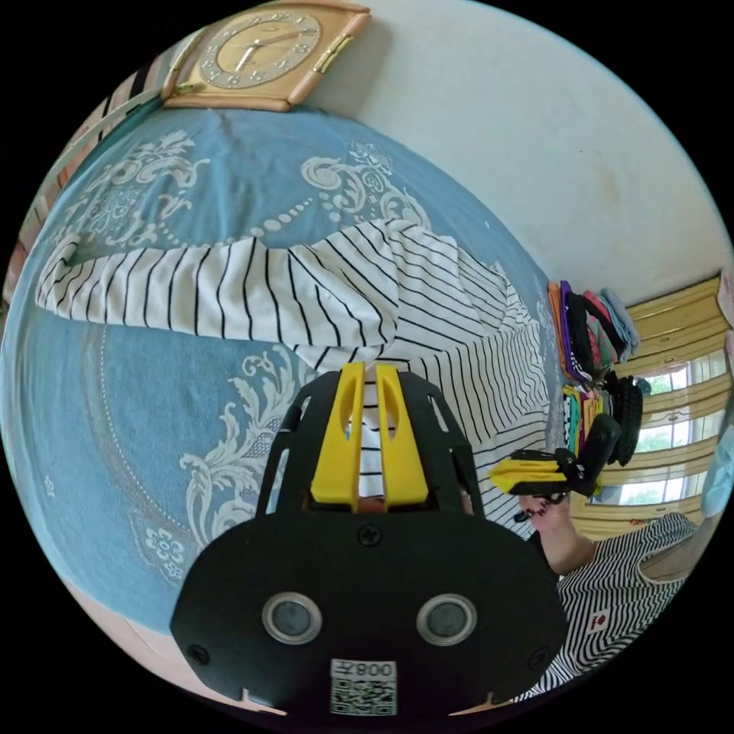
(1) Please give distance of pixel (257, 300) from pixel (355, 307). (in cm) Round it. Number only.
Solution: 11
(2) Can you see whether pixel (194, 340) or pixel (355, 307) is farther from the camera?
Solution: pixel (355, 307)
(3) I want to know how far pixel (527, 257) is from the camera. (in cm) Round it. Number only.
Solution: 77
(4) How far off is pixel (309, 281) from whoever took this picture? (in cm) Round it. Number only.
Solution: 23
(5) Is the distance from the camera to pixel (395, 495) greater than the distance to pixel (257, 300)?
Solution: no
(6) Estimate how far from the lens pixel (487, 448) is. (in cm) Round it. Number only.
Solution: 35
